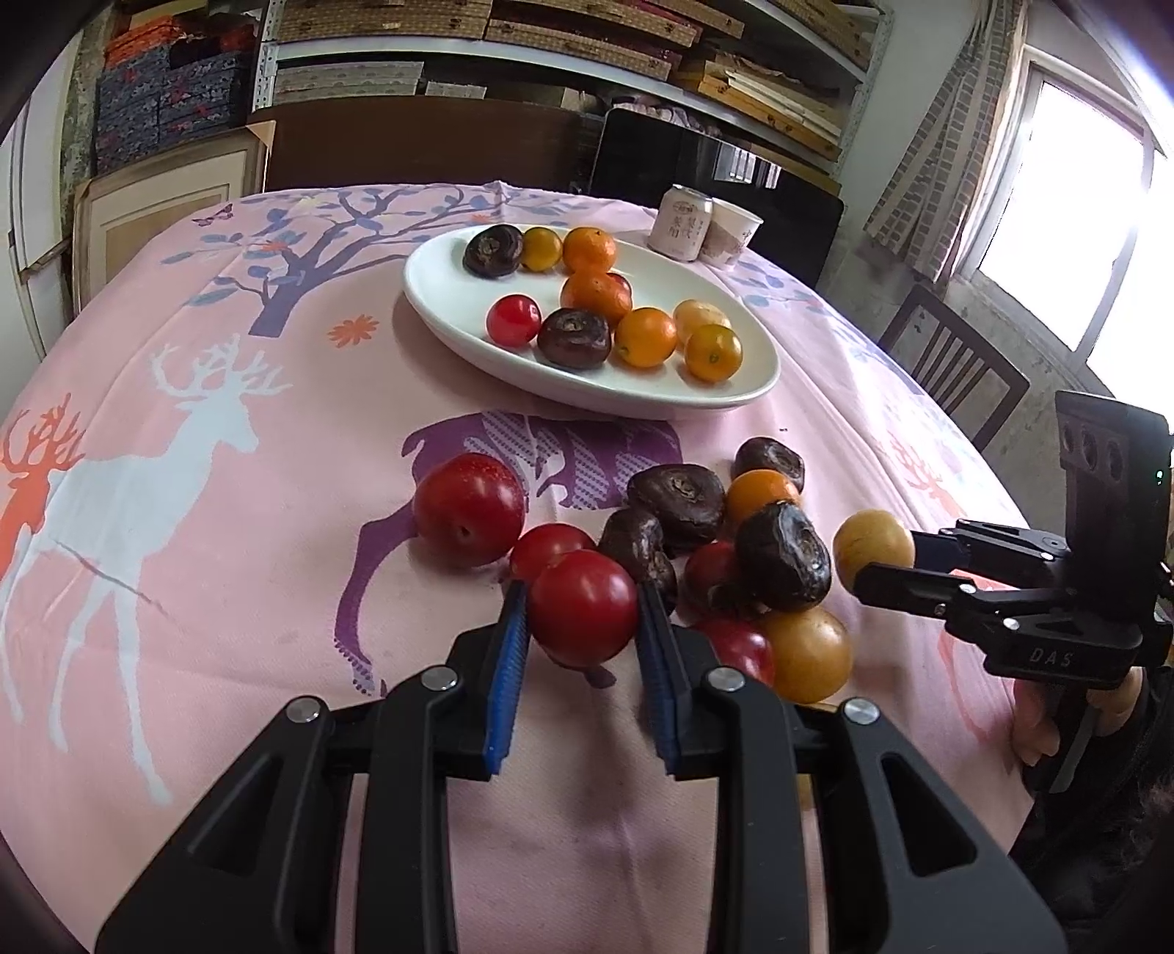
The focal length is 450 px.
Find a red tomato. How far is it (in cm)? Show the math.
Location: (470, 505)
Edge pixels: (431, 471), (512, 546)
Size in the image = √((512 - 431)² + (546 - 471)²) = 110 px
Actual size ≈ 3.6 cm
Depth = focal length × actual size / size in the image = 450 × 3.6 / 110 = 14.7 cm
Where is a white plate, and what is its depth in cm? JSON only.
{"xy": [450, 299], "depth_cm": 27.0}
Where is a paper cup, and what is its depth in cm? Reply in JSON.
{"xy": [731, 230], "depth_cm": 47.7}
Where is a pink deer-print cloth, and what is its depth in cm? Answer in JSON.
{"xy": [218, 452], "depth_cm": 15.5}
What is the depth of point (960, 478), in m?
0.324
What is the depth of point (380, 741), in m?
0.059
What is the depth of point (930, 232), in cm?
94.7
